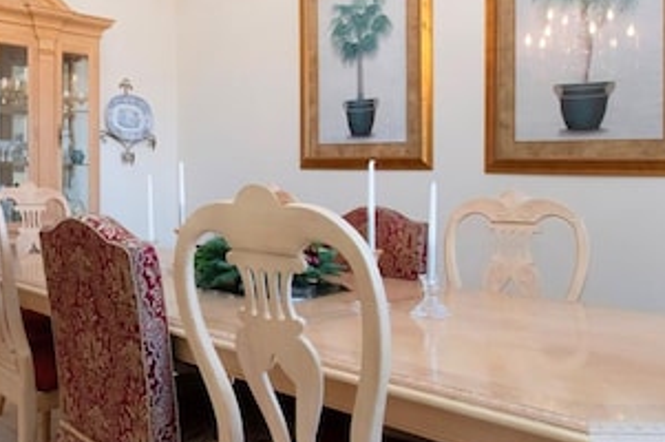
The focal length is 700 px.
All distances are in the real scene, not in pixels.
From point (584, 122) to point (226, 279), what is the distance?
72.4 inches

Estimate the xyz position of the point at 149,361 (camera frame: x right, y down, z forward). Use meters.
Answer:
(-0.42, 0.32, 1.55)

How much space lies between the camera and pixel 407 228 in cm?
269

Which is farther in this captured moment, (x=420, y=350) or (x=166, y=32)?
(x=166, y=32)

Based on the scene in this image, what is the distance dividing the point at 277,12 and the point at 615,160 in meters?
2.09

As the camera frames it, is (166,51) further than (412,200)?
Yes

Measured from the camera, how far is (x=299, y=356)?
1.22 m

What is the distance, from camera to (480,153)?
347 cm

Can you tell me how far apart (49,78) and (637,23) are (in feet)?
9.42

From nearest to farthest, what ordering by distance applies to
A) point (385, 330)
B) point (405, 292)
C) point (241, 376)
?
point (385, 330) < point (241, 376) < point (405, 292)

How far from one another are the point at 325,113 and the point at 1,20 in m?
1.86

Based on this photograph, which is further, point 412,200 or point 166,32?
point 166,32

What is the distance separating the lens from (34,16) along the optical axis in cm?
363

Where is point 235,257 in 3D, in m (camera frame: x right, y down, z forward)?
(-0.18, 0.06, 1.23)

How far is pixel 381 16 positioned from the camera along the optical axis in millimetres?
3739

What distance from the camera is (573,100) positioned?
10.4 ft

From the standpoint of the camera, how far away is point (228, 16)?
14.6 feet

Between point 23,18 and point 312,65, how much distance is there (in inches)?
65.0

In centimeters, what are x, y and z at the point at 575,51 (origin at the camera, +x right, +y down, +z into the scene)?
(99, -71, 317)

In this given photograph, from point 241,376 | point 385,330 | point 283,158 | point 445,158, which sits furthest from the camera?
point 283,158

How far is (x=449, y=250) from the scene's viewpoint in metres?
2.53

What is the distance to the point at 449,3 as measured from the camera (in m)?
3.53

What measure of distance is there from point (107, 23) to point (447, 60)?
1970 mm
